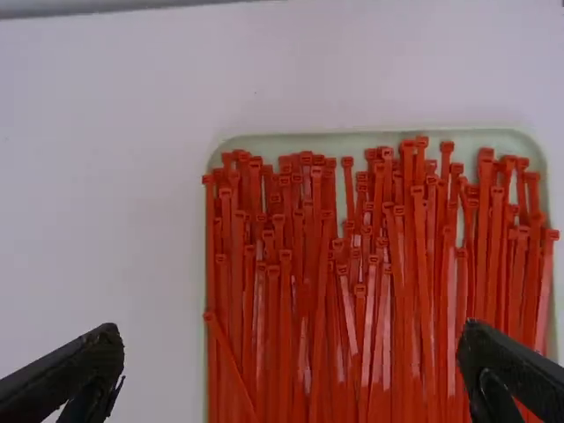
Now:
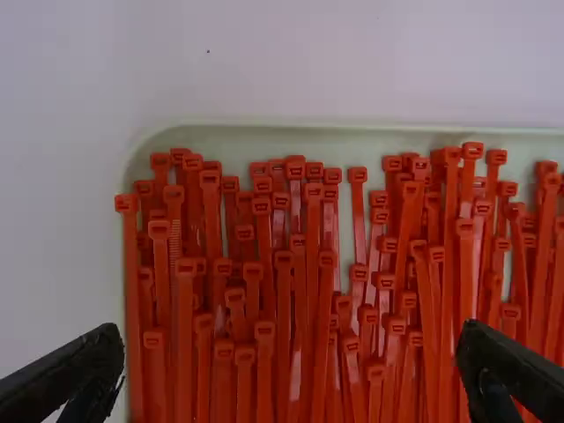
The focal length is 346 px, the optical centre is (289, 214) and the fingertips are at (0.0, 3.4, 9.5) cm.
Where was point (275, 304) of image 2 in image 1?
[293, 241]
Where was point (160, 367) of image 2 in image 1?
[224, 275]
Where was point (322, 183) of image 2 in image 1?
[322, 167]
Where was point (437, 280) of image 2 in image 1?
[401, 228]
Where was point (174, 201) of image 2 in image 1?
[234, 179]
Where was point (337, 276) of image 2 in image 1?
[334, 226]
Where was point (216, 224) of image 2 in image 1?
[258, 192]
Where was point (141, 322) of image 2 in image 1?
[214, 248]
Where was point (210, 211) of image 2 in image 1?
[254, 184]
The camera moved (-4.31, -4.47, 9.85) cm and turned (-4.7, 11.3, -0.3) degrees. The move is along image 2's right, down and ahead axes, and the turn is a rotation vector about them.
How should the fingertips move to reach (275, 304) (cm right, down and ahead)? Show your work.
Match in image 1: (293, 241)
Lens distortion: small
Without the rotation = (293, 241) rotated by (4.7, -11.3, 0.3) degrees = (224, 213)
Disparity in y = 213 - 304 = -91 px
Pixels from centre = 213 - 214 = -1 px
Depth = (focal length * move down - pixels from centre * move ahead) / disparity = (346 * (-4.47) - (-1) * 9.85) / (-91) = (-1546.62 - (-9.85)) / (-91) = -1536.77 / (-91) = 16.9 cm
Right of the camera = (x - centre x) * depth / focal length = (275 - 289) * 16.9 / 346 = -0.7 cm
Down from the camera = (y - centre y) * depth / focal length = (304 - 214) * 16.9 / 346 = 4.4 cm
From the fingertips = (right, down, depth) - fingertips = (-0.7, 4.4, 16.9) - (0.0, 3.4, 9.5) = (-0.7, 1.0, 7.4) cm
Is that point where the fingertips would close? no
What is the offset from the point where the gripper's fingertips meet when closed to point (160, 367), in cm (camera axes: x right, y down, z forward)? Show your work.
Match in image 1: (224, 275)
Lens distortion: small
Without the rotation = (224, 275) rotated by (4.7, -11.3, 0.3) degrees = (151, 248)
Disparity in y = 248 - 367 = -119 px
Pixels from centre = 248 - 214 = 34 px
Depth = (focal length * move down - pixels from centre * move ahead) / disparity = (346 * (-4.47) - 34 * 9.85) / (-119) = (-1546.62 - 334.9) / (-119) = -1881.52 / (-119) = 15.8 cm
Right of the camera = (x - centre x) * depth / focal length = (160 - 289) * 15.8 / 346 = -5.9 cm
Down from the camera = (y - centre y) * depth / focal length = (367 - 214) * 15.8 / 346 = 7.0 cm
From the fingertips = (right, down, depth) - fingertips = (-5.9, 7.0, 15.8) - (0.0, 3.4, 9.5) = (-5.9, 3.6, 6.3) cm
Is that point where the fingertips would close? no
